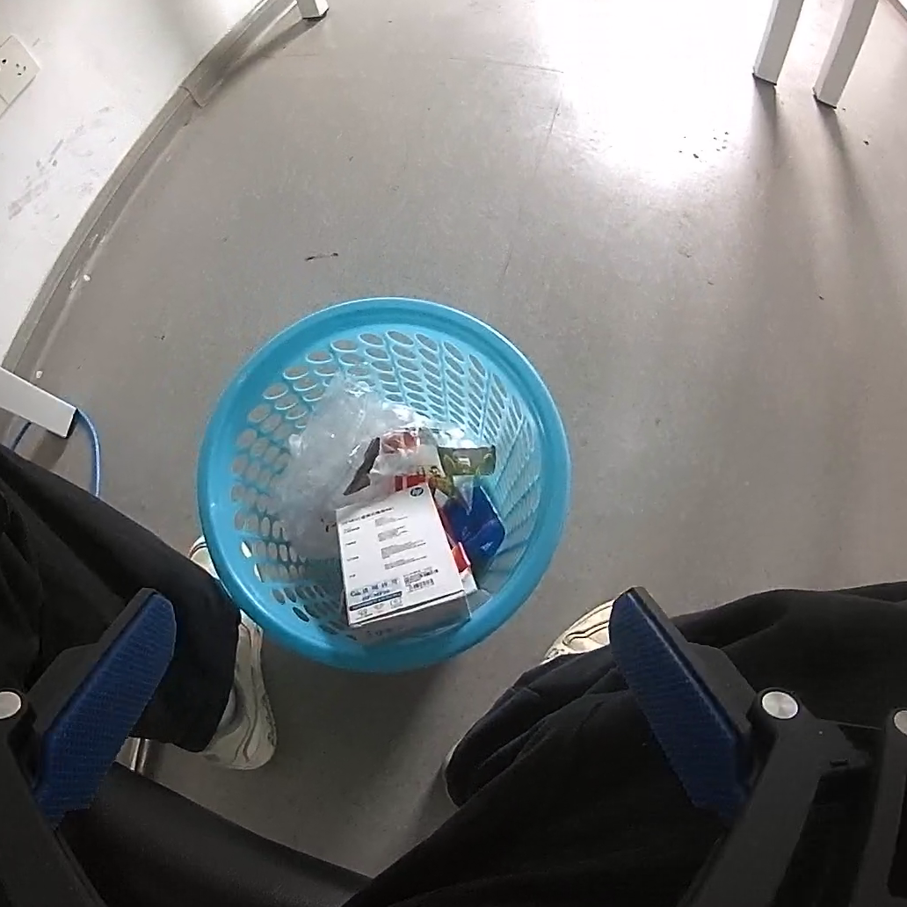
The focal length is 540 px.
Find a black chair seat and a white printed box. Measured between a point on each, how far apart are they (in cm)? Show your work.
Black chair seat: pixel (219, 847), depth ≈ 18.1 cm
White printed box: pixel (395, 556), depth ≈ 34.4 cm
Difference in the image plane ≈ 13.2 cm
Depth difference = 34.4 − 18.1 = 16.3 cm
Total distance = √(difference in the image plane² + depth difference²) = √(13.2² + 16.3²) = 21.0 cm
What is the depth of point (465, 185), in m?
0.706
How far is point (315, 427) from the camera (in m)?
0.471
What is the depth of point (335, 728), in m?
0.531
